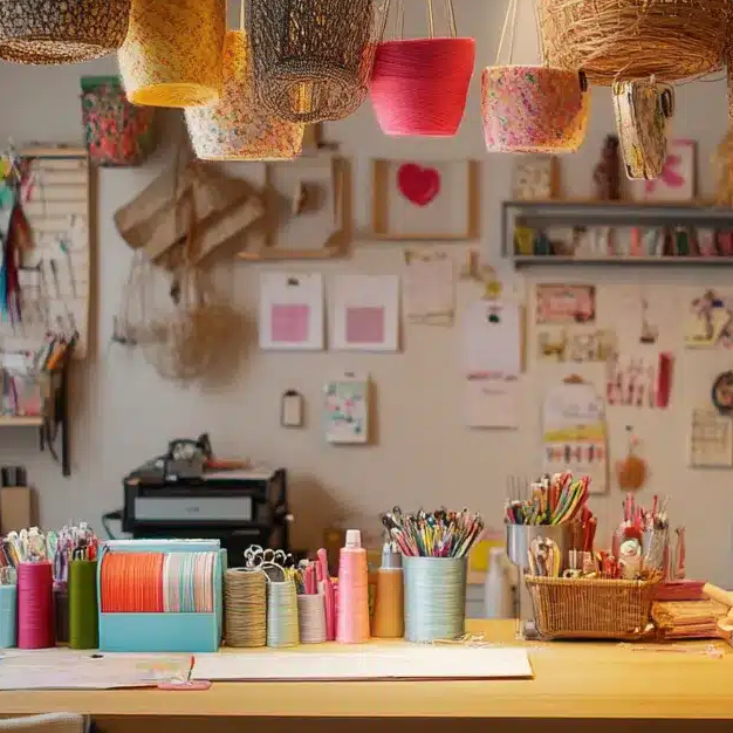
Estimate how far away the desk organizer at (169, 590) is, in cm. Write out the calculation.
Endpoints: (97, 596), (222, 596)
True size ≈ 28.1 cm
Size in pixels = 222 − 97 = 125 px
Focal length ≈ 1450 px
Depth = focal length × true size / size in pixels = 1450 × 28.1 / 125 = 326.0 cm
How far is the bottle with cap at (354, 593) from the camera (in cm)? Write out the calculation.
Endpoints: (353, 528), (352, 643)
True size ≈ 26.8 cm
Size in pixels = √((353 − 352)² + (643 − 528)²) = 115 px
Depth = focal length × true size / size in pixels = 1450 × 26.8 / 115 = 337.9 cm
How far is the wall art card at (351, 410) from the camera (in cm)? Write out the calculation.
Endpoints: (347, 376), (347, 445)
True size ≈ 26.2 cm
Size in pixels = 445 − 376 = 69 px
Depth = focal length × true size / size in pixels = 1450 × 26.2 / 69 = 550.6 cm
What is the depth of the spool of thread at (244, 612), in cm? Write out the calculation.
Endpoints: (244, 567), (244, 648)
True size ≈ 18.4 cm
Size in pixels = 648 − 567 = 81 px
Depth = focal length × true size / size in pixels = 1450 × 18.4 / 81 = 329.4 cm
